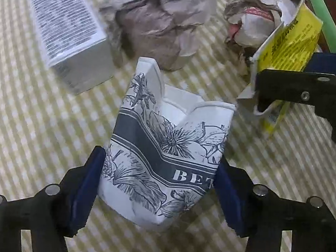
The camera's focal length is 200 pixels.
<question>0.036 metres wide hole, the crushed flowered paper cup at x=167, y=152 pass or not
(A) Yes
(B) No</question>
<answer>(B) No</answer>
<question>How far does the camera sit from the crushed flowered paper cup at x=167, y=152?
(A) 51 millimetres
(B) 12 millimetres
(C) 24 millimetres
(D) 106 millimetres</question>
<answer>(D) 106 millimetres</answer>
